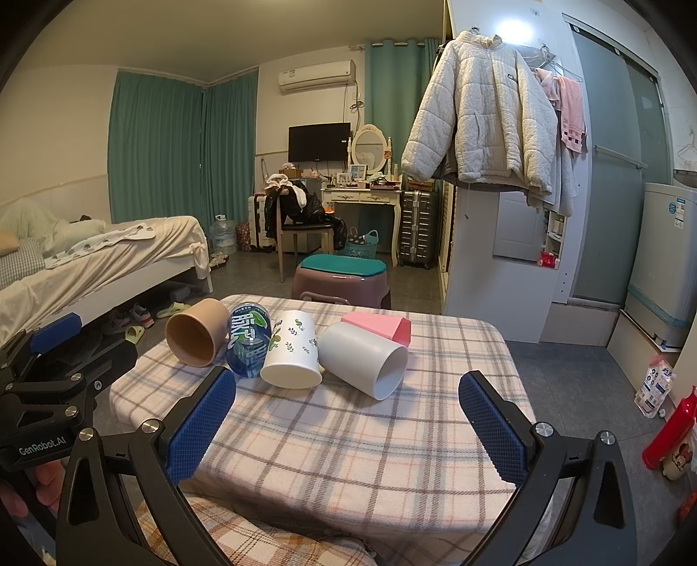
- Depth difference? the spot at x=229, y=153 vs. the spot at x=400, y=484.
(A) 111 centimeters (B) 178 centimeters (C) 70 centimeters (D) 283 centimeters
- D
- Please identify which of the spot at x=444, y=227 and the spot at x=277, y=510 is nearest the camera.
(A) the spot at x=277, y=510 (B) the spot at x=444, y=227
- A
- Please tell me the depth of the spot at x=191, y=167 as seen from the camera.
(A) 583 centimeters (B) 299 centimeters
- B
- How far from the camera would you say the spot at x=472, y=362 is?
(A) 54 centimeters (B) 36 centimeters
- B
